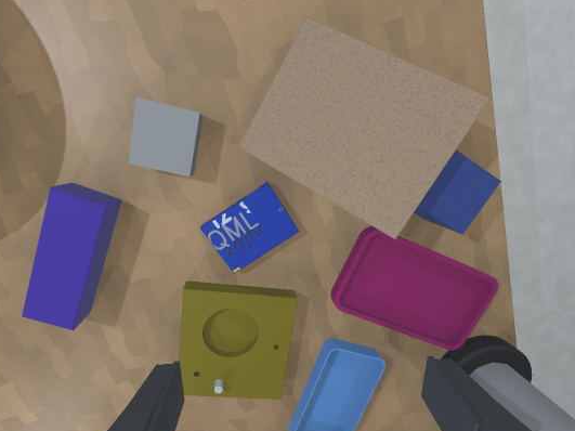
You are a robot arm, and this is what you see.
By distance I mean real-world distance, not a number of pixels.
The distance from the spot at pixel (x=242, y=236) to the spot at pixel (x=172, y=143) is 8 cm.
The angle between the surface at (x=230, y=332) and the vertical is 90 deg.
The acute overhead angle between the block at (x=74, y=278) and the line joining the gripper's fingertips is 68 deg.
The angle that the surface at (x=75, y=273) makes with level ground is 0 deg.
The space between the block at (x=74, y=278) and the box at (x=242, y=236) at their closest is 6 cm.
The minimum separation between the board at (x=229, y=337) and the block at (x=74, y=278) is 7 cm.
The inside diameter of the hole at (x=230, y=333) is 5 cm.
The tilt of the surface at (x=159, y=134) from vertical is 90 deg.
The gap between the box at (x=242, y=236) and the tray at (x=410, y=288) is 5 cm.
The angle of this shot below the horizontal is 76 deg.
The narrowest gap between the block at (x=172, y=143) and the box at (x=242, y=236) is 4 cm.
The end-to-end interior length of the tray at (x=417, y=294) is 13 cm.
